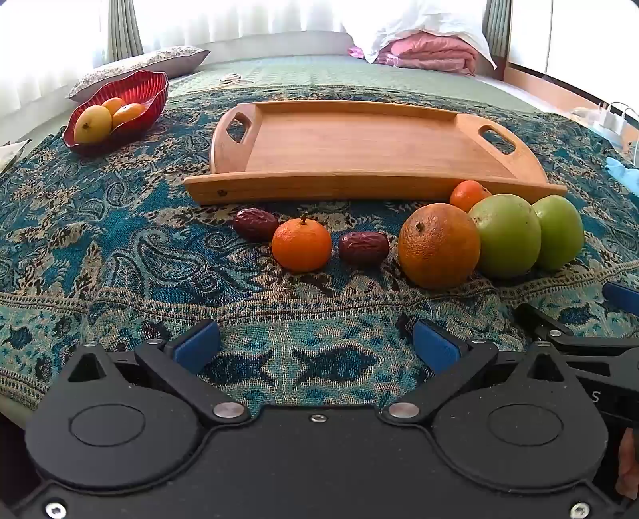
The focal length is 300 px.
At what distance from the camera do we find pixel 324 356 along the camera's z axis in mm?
137

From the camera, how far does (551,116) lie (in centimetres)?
62.3

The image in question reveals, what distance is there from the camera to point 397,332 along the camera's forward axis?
148 mm

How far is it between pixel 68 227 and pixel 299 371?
24.5cm

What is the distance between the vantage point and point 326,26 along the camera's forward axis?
1.318 m

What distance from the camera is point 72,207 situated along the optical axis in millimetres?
252

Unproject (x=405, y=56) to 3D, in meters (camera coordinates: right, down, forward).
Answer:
(0.403, -0.896, 1.118)

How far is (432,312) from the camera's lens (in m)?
0.158

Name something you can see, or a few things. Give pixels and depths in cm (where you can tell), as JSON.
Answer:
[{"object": "blue paisley woven cloth", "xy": [120, 240], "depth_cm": 19.0}, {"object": "small orange mandarin", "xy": [302, 246], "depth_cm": 17.2}, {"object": "wrinkled dark red date", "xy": [256, 224], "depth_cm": 19.3}, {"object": "wooden serving tray", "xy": [360, 140], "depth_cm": 33.2}, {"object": "red ribbed glass bowl", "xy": [148, 86]}]

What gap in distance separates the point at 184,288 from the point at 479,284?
0.605 ft

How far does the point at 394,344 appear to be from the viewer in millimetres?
142

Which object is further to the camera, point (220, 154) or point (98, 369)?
point (220, 154)

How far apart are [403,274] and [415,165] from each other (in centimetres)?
15.3

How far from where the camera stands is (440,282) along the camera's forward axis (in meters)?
0.160

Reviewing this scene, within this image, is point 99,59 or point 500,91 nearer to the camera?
point 500,91

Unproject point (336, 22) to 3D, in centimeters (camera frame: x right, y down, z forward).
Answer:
(10.2, -126.7, 129.8)

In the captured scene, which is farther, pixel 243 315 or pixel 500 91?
pixel 500 91

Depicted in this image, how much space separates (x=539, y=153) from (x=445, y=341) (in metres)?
0.463
